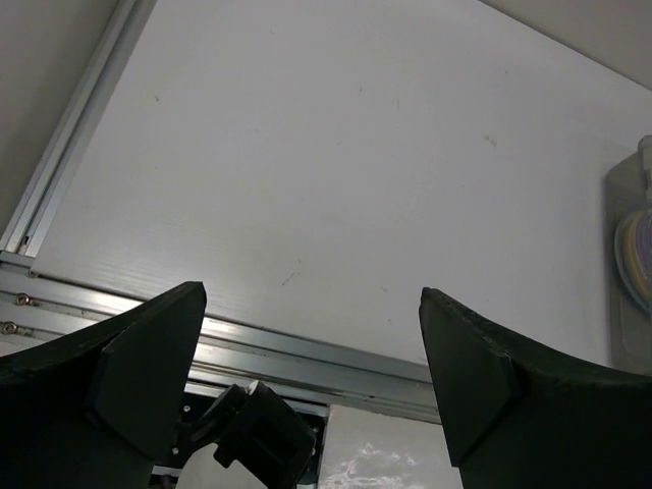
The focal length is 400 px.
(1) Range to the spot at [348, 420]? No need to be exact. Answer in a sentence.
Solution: The depth of the spot at [348, 420] is 46 centimetres.
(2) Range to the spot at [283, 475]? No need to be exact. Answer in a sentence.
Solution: The depth of the spot at [283, 475] is 29 centimetres.
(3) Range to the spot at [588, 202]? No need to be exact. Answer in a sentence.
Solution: The depth of the spot at [588, 202] is 70 centimetres.
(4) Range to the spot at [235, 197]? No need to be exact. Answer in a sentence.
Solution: The depth of the spot at [235, 197] is 49 centimetres.
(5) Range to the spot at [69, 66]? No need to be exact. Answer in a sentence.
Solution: The depth of the spot at [69, 66] is 48 centimetres.
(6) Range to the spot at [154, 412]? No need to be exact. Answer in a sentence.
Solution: The depth of the spot at [154, 412] is 11 centimetres.
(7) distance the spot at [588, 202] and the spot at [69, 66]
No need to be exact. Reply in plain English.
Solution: Straight-line distance, the spot at [588, 202] to the spot at [69, 66]: 81 centimetres.
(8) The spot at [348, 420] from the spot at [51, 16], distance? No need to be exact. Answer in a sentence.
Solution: The distance separating the spot at [348, 420] and the spot at [51, 16] is roughly 55 centimetres.
